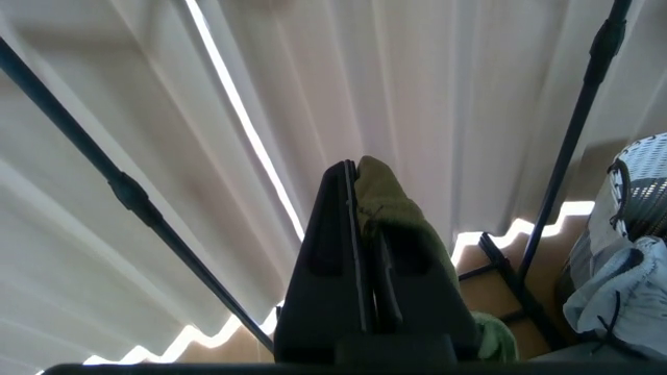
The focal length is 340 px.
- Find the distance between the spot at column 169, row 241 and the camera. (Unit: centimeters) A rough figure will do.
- Approx. 55 centimeters
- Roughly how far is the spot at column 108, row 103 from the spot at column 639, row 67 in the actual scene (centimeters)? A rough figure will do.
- Approx. 111 centimeters
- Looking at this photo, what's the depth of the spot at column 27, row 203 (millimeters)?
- Approx. 691 millimeters
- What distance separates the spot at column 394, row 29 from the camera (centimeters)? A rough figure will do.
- Approx. 62 centimeters
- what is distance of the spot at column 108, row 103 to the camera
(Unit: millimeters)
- Approx. 548 millimeters
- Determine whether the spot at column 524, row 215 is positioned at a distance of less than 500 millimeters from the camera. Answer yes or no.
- No
